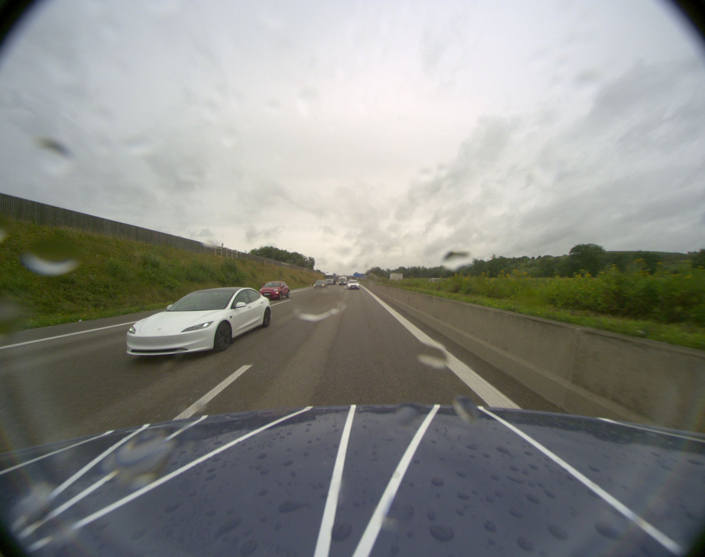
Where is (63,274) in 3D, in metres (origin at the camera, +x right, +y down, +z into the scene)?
(-18.66, -0.45, 15.93)

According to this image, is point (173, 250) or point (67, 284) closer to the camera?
point (67, 284)

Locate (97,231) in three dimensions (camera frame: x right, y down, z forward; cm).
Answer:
(-2521, -486, 2431)

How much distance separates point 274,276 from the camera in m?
57.7

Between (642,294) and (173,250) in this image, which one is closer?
(642,294)

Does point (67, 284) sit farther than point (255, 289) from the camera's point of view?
No

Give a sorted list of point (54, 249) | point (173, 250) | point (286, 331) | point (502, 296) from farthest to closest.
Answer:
point (173, 250) → point (54, 249) → point (286, 331) → point (502, 296)

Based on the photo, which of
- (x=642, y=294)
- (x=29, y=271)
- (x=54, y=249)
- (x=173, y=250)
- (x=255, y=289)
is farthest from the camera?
(x=255, y=289)

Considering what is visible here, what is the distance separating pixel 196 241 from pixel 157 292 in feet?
72.1

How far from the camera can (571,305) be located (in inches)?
187

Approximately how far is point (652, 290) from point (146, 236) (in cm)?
4013

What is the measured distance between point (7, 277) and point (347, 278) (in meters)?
68.1

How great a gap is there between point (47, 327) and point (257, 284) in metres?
31.5

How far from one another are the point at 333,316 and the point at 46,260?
20294 mm

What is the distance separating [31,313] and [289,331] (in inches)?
574

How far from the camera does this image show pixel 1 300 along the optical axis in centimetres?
1198

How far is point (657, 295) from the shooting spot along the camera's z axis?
3.55 metres

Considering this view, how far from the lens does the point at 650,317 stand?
3.61m

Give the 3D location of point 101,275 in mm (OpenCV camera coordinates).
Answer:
(-18911, -453, 18557)

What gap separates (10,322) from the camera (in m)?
11.4

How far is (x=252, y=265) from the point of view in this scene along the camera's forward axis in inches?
2140

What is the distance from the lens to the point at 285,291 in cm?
2232

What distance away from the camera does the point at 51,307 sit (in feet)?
44.2
